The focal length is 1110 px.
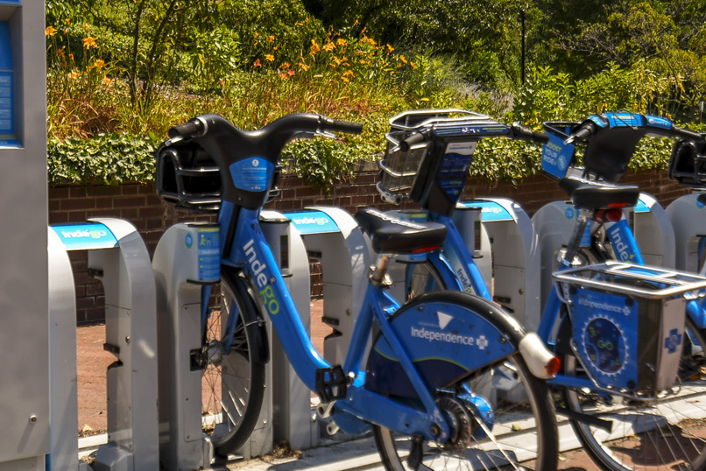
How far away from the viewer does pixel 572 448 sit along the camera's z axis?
4.98 metres

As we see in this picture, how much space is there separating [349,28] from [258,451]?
16186 millimetres

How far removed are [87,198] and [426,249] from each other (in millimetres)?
4929

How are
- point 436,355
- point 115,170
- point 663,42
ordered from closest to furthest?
point 436,355 < point 115,170 < point 663,42

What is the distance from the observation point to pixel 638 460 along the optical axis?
4444mm

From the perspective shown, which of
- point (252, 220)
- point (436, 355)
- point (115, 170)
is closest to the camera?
point (436, 355)

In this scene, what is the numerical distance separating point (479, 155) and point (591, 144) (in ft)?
16.7

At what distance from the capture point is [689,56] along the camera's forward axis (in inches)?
1144

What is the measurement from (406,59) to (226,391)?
10.4 m

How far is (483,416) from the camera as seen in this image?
3658mm

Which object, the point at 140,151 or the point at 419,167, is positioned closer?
the point at 419,167

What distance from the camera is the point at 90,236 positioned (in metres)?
4.52

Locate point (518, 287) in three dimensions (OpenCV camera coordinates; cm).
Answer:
(84, 27, 562)

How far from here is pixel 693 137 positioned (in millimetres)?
5511

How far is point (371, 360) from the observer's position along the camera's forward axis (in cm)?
412

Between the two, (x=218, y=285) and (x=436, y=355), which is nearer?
(x=436, y=355)

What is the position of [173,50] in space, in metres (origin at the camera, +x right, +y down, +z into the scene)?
(-1.89, -1.97, 12.00)

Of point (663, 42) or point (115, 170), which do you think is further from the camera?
point (663, 42)

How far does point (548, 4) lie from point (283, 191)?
37.5 m

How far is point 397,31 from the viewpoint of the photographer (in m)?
23.4

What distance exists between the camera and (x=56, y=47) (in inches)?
482

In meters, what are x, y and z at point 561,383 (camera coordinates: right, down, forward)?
(0.81, 0.58, 4.29)

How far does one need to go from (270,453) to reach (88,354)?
283cm
